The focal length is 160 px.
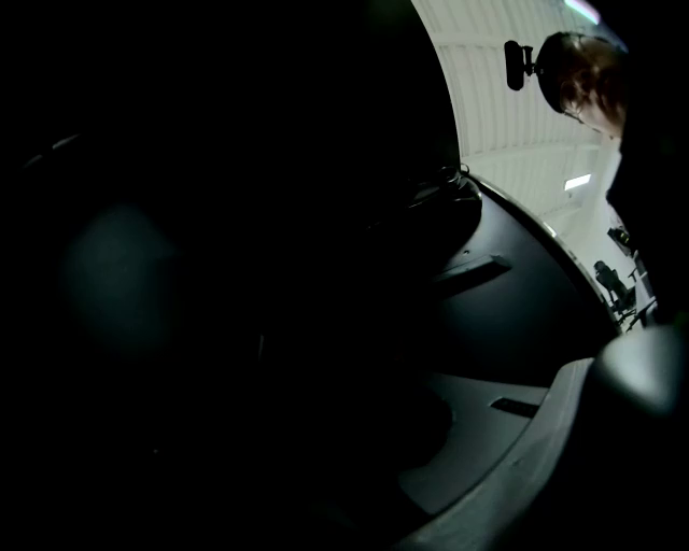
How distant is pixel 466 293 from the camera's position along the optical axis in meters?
0.113

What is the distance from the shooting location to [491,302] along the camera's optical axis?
0.099 m

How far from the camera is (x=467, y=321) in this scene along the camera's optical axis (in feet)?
0.336

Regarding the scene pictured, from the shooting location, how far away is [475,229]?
0.459 ft

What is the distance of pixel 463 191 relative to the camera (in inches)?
5.27

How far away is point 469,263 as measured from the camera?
122 millimetres

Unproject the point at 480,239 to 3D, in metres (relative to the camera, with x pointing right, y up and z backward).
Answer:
(0.133, 0.033, -0.131)

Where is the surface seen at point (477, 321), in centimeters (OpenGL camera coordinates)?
(9.8, -3.6, -9.9)

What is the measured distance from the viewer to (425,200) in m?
0.140

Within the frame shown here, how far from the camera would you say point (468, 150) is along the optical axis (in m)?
1.432

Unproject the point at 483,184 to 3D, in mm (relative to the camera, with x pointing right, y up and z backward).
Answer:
(212, 135, -185)

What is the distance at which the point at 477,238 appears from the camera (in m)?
0.133
